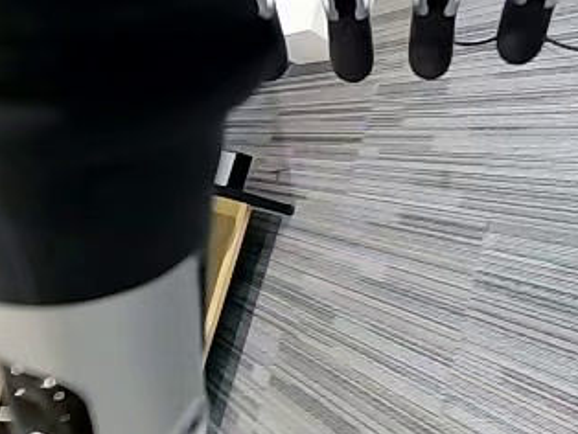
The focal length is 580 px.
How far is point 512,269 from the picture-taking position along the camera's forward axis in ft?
2.614

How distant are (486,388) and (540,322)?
0.391 feet

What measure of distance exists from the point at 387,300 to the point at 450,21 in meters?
0.845

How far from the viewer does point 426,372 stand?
87.5cm

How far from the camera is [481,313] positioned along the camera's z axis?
2.693ft

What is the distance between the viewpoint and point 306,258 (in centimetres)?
118.8

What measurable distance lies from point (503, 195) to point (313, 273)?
44.1 centimetres

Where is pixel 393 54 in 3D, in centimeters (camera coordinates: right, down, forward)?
(21.0, -32.3, 112.3)

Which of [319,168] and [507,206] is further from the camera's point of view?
[319,168]

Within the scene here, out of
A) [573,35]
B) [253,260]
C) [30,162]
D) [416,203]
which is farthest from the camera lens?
[253,260]

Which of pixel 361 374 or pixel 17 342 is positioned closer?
pixel 17 342

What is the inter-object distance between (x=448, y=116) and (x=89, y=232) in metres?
0.973

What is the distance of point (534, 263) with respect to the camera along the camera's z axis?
0.771m

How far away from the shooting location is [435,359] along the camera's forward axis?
2.837 feet

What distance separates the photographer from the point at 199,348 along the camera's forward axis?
0.076m

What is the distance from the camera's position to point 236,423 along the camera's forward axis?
48.95 inches

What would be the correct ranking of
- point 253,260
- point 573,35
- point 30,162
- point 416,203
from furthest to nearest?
point 253,260
point 416,203
point 573,35
point 30,162

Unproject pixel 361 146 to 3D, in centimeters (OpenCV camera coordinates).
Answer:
(14.8, -14.0, 113.1)

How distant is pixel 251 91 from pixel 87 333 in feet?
0.102

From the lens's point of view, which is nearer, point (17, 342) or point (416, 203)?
point (17, 342)

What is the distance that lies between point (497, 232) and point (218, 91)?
0.834 metres

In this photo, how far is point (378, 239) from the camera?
103.0 cm

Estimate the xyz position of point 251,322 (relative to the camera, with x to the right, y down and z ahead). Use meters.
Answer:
(-0.078, 0.233, 1.294)
